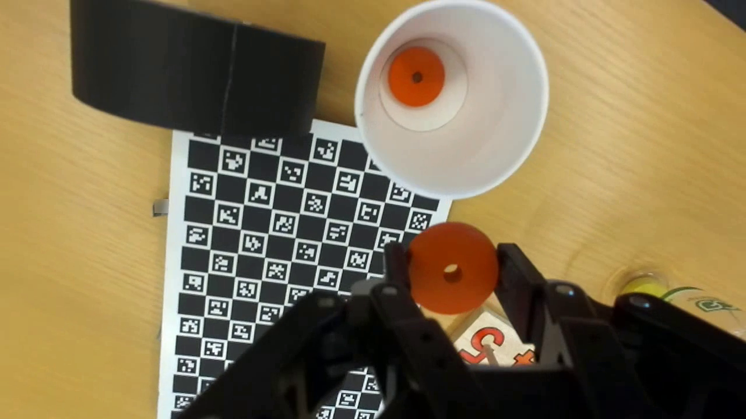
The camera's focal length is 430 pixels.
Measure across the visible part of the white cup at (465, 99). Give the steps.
Actual size ≈ 8.9 cm
Edges: (355, 99), (548, 99)
Size in the image = 548 − 355 = 193 px
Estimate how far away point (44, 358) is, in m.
0.373
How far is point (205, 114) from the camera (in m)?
0.187
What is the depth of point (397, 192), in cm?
31.4
